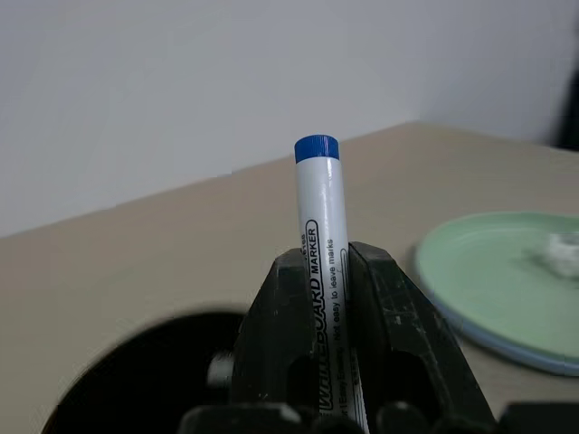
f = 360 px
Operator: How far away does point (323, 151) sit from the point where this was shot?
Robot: 4.1 inches
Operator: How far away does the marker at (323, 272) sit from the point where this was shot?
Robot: 3.6 inches
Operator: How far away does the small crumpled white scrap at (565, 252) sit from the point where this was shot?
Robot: 12.1 inches
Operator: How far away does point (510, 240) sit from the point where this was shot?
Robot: 13.2 inches
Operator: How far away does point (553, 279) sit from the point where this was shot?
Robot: 11.4 inches
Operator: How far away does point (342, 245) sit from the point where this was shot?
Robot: 3.7 inches
